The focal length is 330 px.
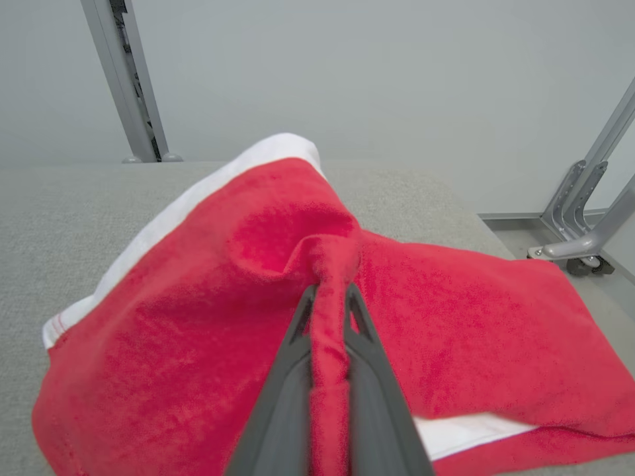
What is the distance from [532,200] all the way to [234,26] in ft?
2.745

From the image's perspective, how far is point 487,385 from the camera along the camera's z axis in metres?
0.157

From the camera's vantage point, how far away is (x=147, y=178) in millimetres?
344

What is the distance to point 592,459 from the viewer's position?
0.153m

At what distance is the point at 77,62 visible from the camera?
21.19 inches

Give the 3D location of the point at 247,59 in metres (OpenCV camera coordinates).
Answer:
(-0.118, -0.304, 0.579)

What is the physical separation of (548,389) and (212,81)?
2.086ft

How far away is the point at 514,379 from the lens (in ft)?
0.523

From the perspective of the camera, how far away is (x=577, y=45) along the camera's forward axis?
2.087 feet

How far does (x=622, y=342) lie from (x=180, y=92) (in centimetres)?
106.0

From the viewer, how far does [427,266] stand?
197 millimetres

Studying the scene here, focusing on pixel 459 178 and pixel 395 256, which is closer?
pixel 395 256

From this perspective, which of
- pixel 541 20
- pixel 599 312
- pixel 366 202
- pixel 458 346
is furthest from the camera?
pixel 599 312

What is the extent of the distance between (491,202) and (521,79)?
308 millimetres

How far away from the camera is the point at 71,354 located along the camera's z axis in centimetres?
13.1

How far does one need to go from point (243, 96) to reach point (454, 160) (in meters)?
0.482

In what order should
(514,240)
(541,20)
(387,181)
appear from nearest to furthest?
(387,181) → (541,20) → (514,240)

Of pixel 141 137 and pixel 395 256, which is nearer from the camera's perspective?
pixel 395 256

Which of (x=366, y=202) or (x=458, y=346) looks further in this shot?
(x=366, y=202)

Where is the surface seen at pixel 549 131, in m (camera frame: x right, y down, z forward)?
(0.536, -0.248, 0.751)

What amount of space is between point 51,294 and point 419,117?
67.1 cm

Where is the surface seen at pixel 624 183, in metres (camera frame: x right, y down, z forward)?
(0.859, -0.155, 0.879)

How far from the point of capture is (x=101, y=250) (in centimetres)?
24.5
